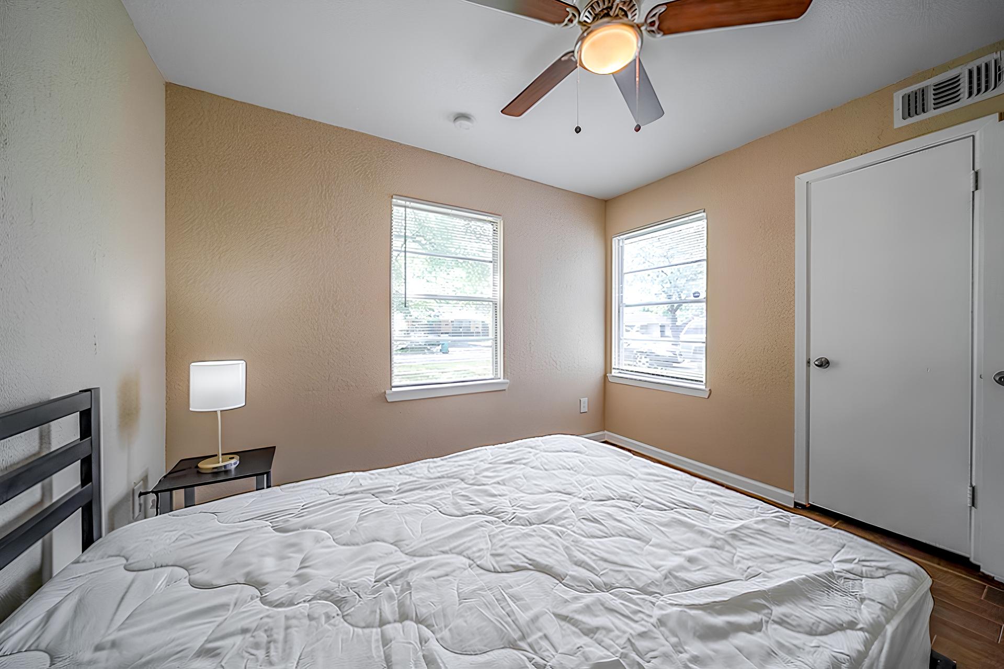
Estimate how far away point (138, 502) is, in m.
1.86
